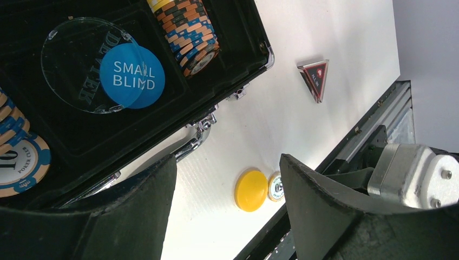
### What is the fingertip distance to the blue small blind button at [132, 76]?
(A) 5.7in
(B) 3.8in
(B)

